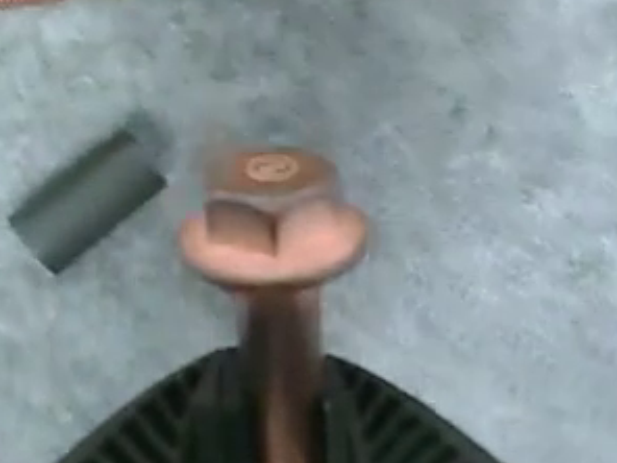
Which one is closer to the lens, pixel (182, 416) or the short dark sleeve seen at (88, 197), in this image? pixel (182, 416)
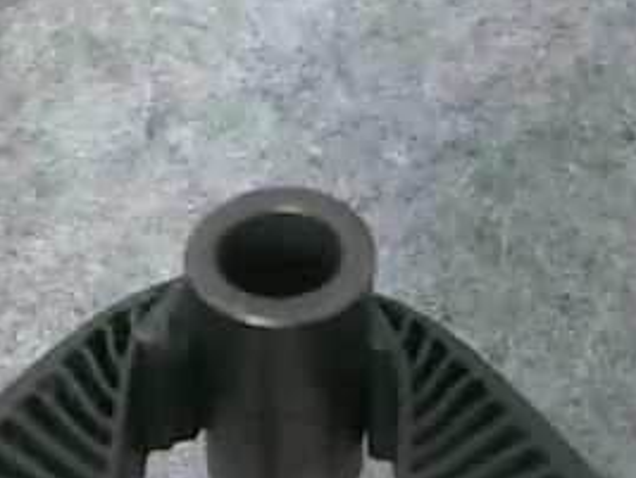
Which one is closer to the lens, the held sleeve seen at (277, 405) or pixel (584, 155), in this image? held sleeve seen at (277, 405)
